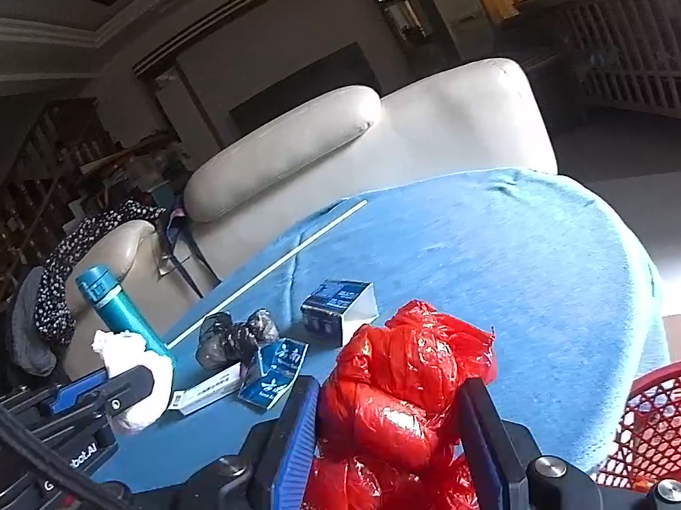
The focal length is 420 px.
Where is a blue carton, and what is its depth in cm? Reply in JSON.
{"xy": [341, 306], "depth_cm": 47.3}
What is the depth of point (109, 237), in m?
0.989
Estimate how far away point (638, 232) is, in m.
1.320
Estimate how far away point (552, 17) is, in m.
2.047
